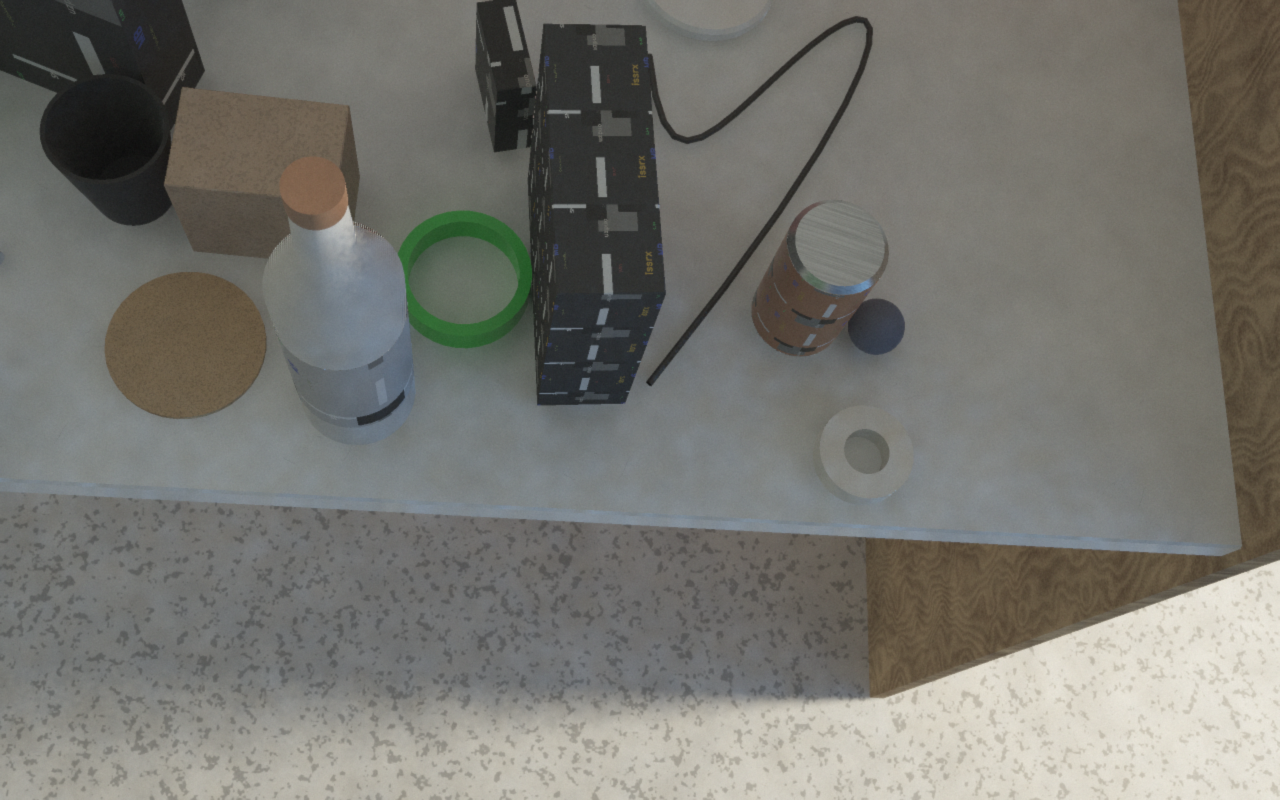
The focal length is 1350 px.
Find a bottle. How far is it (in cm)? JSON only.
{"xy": [339, 310], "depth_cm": 70.5}
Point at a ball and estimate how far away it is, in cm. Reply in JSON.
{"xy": [876, 326], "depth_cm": 93.3}
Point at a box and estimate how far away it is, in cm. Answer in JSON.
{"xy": [504, 74], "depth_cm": 90.4}
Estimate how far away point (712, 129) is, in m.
1.00
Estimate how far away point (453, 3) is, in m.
1.01
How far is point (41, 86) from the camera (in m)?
0.95
